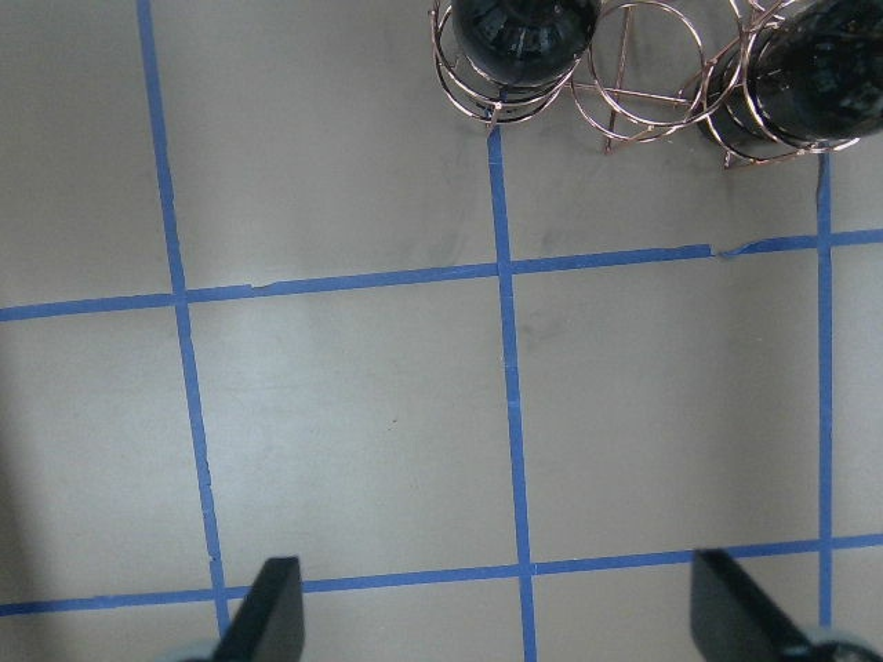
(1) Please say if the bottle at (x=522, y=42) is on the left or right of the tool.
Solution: right
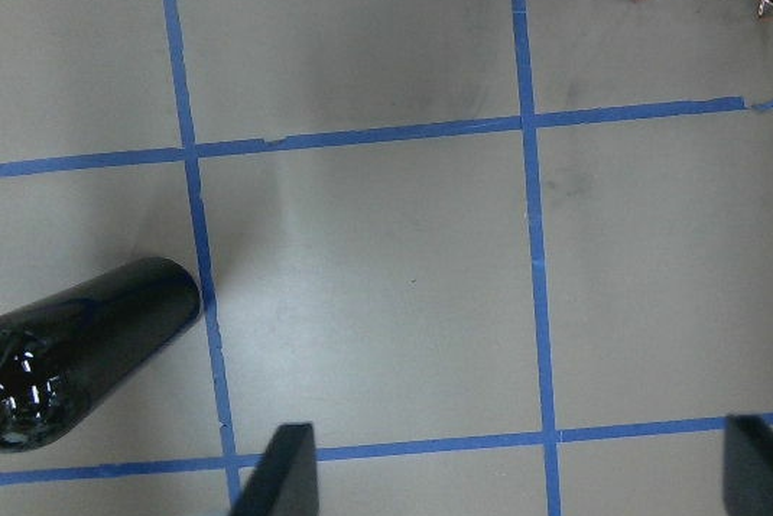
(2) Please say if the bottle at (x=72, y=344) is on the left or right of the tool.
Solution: left
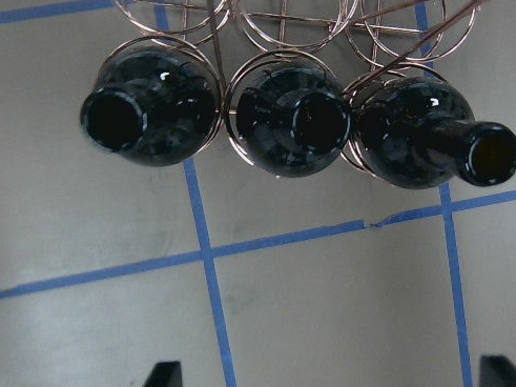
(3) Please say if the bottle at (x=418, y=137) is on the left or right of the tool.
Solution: right
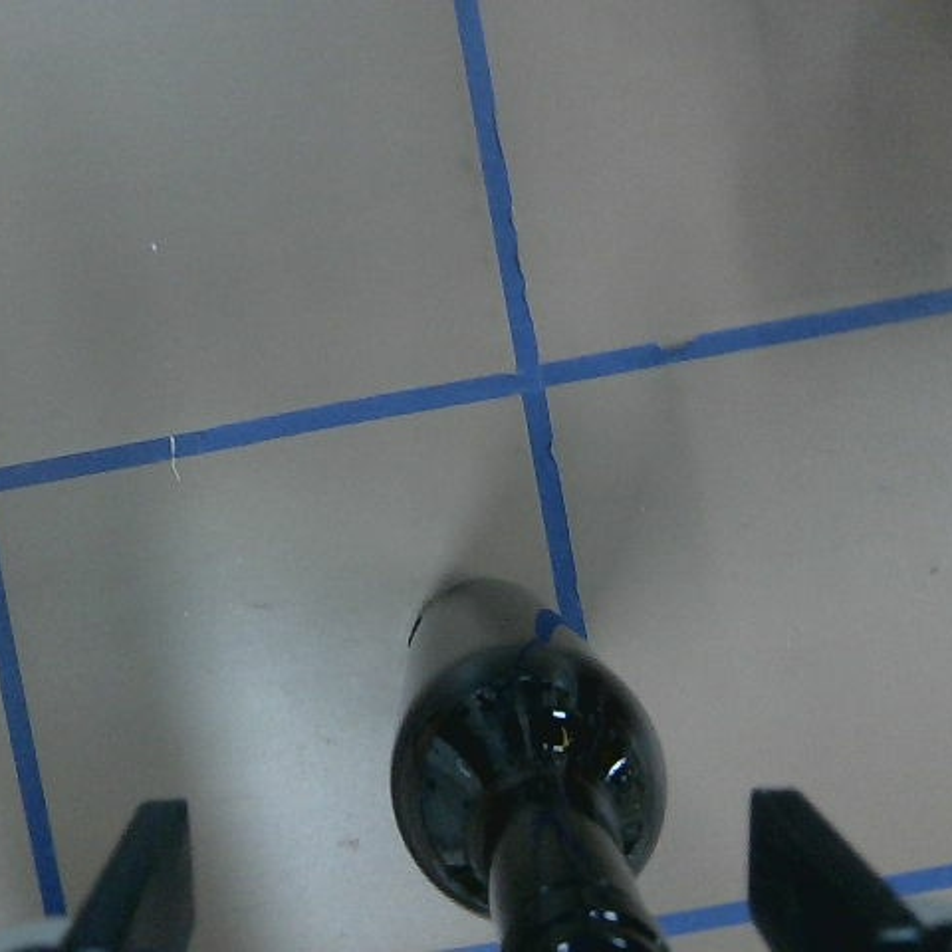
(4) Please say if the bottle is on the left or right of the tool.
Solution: right
